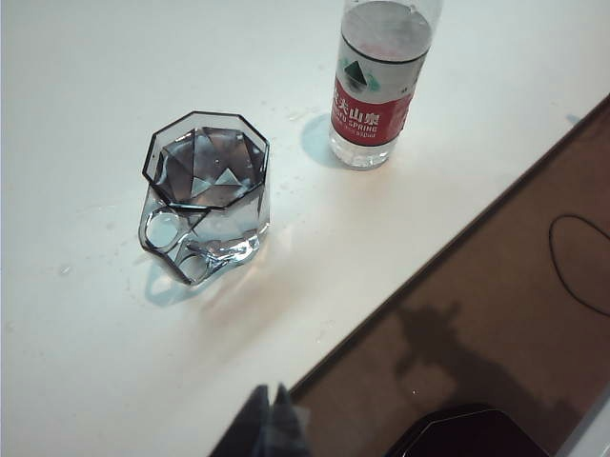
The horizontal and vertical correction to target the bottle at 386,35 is 5.6 centimeters to the right and 5.2 centimeters up.
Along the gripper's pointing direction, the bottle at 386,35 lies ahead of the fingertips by 25.3 centimeters.
